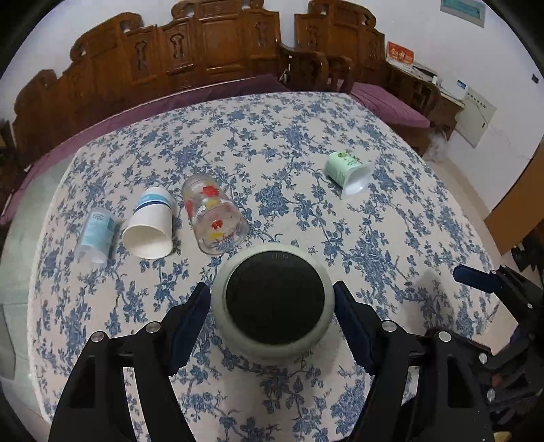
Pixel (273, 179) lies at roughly 34.4 centimeters from the camera.
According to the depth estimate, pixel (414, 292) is 23.8 centimeters from the camera.
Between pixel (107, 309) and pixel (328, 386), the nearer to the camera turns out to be pixel (328, 386).
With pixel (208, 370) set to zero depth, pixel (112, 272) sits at 5.4 centimeters.
